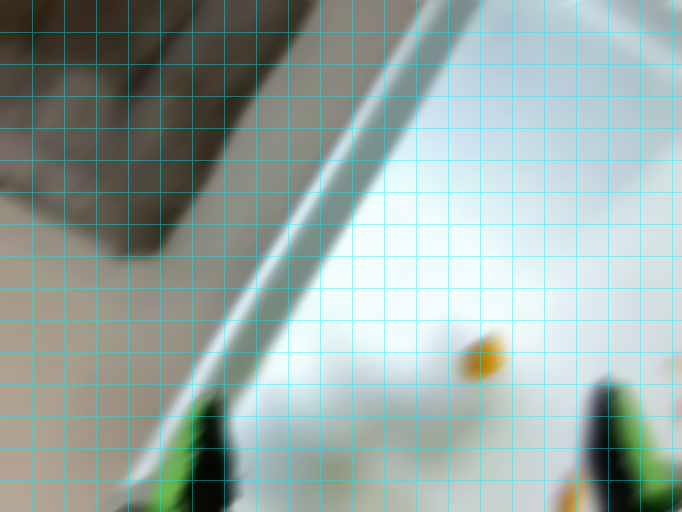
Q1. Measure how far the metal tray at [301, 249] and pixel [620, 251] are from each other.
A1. around 13.1 cm

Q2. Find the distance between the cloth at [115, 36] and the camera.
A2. around 24.7 cm

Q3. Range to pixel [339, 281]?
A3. around 25.1 cm

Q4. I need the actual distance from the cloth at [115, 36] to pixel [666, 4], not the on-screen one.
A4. around 23.5 cm

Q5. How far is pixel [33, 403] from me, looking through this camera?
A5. around 24.6 cm

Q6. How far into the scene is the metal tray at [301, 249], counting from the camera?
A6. around 23.5 cm

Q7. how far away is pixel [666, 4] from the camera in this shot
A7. around 24.3 cm

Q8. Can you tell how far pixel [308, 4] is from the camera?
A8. around 25.8 cm

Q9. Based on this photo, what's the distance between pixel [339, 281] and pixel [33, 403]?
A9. around 13.6 cm

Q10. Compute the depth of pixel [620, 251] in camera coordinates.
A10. around 25.5 cm

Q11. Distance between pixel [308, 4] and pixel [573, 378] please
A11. around 18.7 cm

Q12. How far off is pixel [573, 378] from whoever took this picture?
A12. around 25.0 cm

